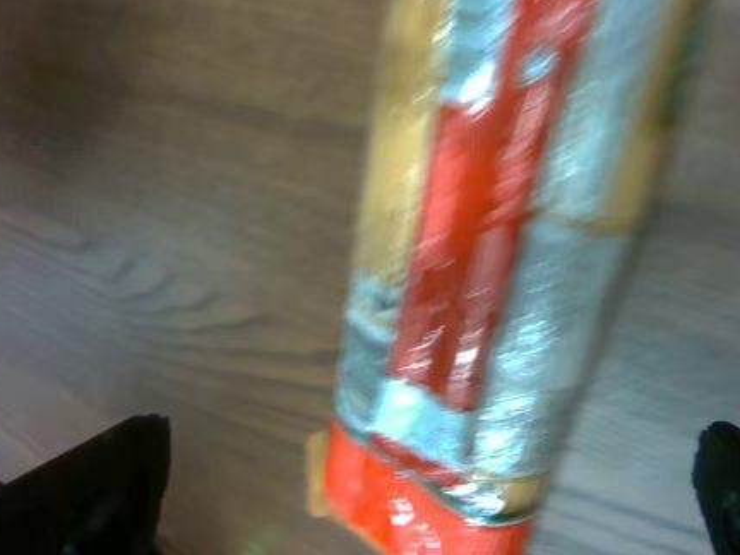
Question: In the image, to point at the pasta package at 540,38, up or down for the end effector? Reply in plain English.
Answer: In the gripper's camera frame, the direction toward the pasta package at 540,38 is up.

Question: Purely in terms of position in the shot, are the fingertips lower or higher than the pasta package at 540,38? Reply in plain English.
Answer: The fingertips are lower in the shot.

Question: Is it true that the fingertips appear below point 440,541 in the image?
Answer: No.

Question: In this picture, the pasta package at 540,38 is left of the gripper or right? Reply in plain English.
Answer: The lateral correction needed for the pasta package at 540,38 is to the right.

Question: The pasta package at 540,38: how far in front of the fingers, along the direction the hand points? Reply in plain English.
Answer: Depth-wise, along the approach, the pasta package at 540,38 lies in front of the fingers by 0.059 metres.

